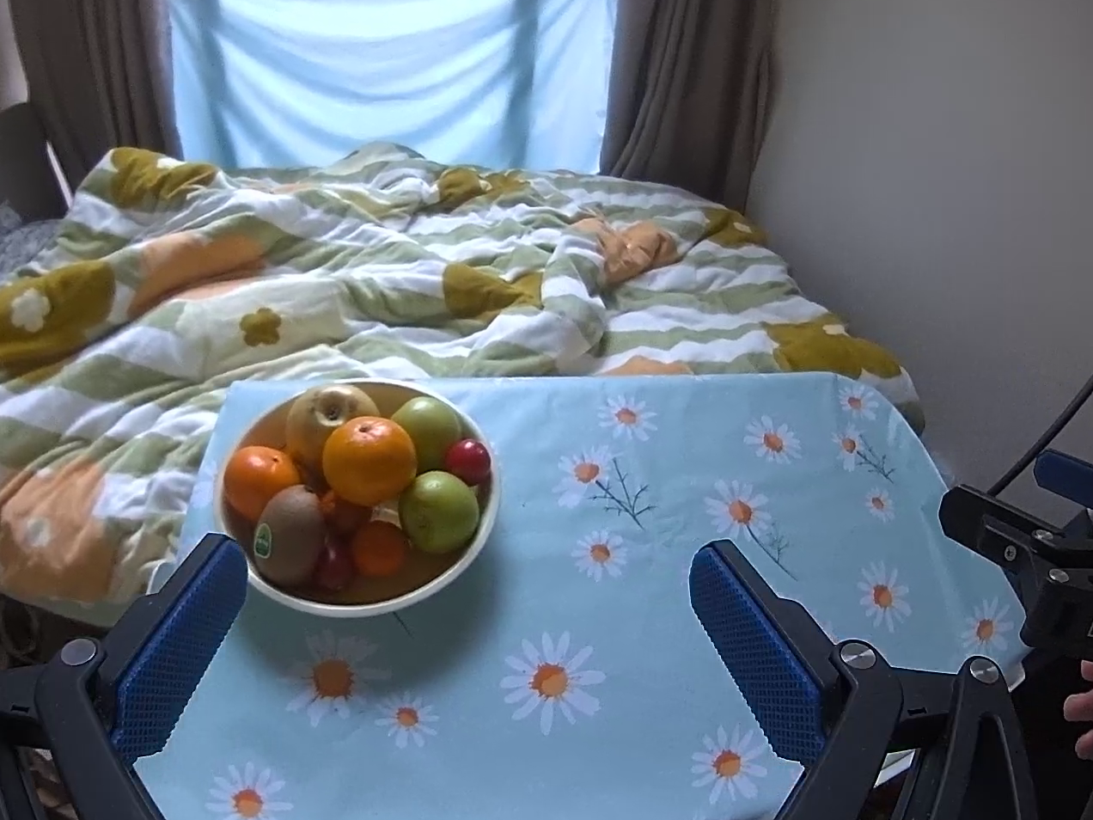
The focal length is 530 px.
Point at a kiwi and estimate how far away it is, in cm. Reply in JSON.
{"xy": [290, 532], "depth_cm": 29.2}
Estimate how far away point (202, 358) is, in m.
0.733
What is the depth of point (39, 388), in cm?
62.1
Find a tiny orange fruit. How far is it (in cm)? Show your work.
Pixel: (371, 455)
Edges: (336, 492), (401, 427)
Span in the image = √((401 - 336)² + (492 - 427)²) = 92 px
Real span ≈ 5.6 cm
Depth = focal length · real span / span in the image = 530 · 5.6 / 92 = 32.3 cm
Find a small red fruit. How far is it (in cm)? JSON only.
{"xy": [467, 458], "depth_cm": 34.7}
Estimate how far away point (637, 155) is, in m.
1.373
